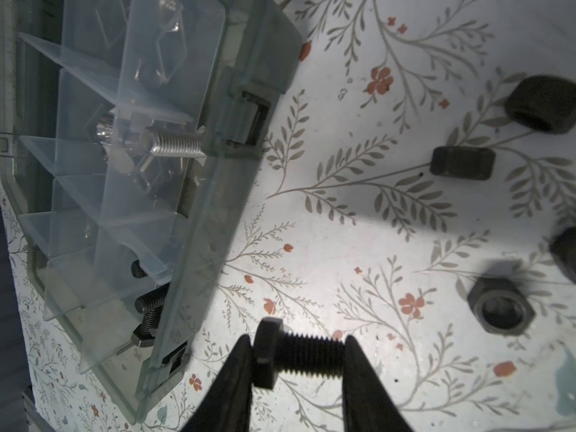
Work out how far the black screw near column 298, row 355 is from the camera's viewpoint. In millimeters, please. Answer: That's 94 millimeters.
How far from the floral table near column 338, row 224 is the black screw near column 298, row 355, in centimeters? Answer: Close to 7.4 centimeters.
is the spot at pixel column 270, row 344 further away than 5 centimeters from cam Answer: yep
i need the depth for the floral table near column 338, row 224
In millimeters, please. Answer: Depth: 145 millimeters.
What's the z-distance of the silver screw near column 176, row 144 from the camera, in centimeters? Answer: 14.7 centimeters, roughly.
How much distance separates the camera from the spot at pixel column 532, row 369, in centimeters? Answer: I'd estimate 11.0 centimeters.
